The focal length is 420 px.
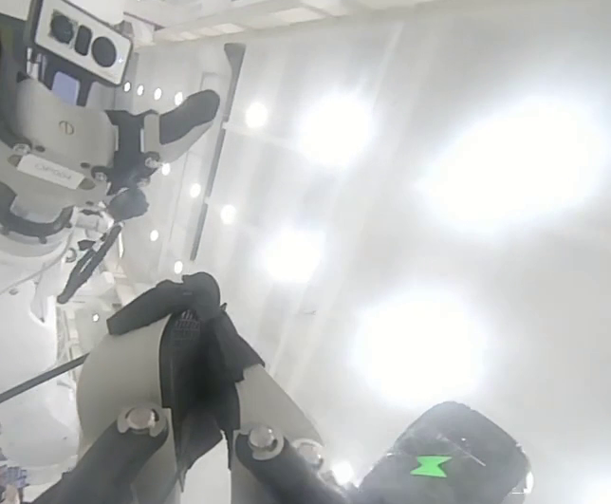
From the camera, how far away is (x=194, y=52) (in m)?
6.724

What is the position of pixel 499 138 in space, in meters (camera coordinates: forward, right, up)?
(4.055, 1.443, 0.819)

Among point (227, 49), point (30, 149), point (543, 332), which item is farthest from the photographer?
point (227, 49)

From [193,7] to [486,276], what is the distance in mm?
5147

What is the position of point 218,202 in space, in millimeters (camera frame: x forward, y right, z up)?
(6548, -1405, 690)

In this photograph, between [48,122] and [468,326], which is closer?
[48,122]

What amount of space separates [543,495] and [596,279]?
5.418ft

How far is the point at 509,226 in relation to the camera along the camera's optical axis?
12.741 feet

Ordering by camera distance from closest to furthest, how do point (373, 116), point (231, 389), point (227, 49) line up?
1. point (231, 389)
2. point (373, 116)
3. point (227, 49)

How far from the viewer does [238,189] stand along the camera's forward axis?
6.250m

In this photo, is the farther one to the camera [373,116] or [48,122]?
[373,116]

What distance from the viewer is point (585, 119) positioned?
143.21 inches

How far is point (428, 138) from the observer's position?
4525 millimetres

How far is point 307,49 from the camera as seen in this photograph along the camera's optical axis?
18.236ft

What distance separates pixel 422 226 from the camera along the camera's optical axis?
4.455m

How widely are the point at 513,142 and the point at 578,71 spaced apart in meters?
0.529

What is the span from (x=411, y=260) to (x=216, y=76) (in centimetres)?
401.9

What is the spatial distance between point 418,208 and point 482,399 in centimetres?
182.3

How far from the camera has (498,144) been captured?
4.058 m

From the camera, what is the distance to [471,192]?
13.668ft

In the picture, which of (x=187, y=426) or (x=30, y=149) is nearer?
(x=187, y=426)

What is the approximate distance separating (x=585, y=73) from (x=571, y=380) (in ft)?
6.974

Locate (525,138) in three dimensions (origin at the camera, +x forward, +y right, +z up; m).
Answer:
(3.912, 1.567, 0.777)
